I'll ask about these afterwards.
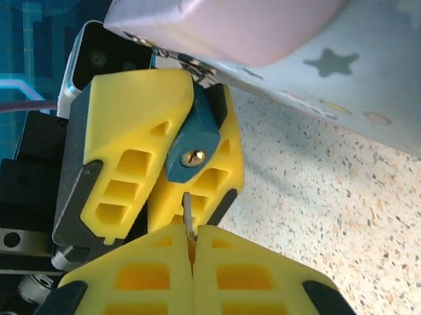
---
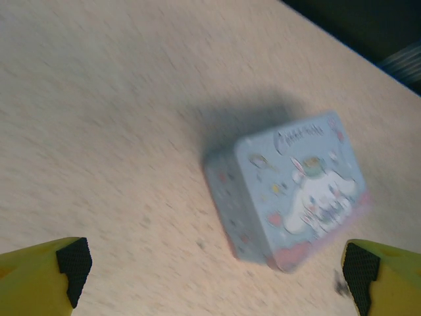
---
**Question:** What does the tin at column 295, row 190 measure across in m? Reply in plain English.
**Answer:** About 0.127 m, judging by the image.

